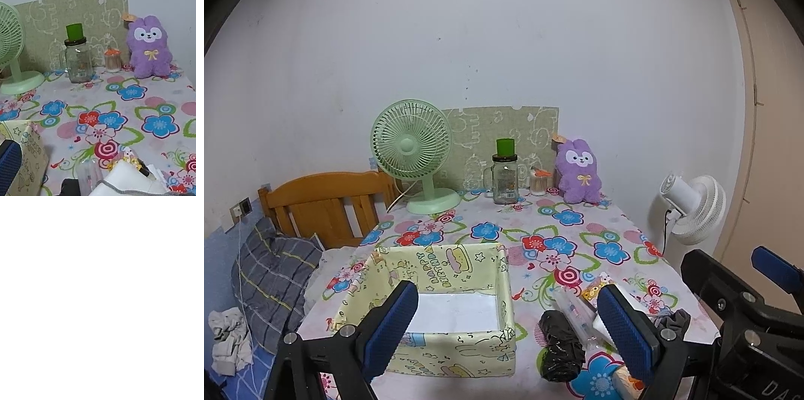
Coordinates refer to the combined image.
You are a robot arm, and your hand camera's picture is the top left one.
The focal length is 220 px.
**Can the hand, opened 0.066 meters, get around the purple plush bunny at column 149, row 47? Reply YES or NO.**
NO

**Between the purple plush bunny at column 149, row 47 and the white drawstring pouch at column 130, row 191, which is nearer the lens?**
white drawstring pouch

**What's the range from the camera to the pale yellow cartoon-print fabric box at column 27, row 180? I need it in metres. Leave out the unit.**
0.28

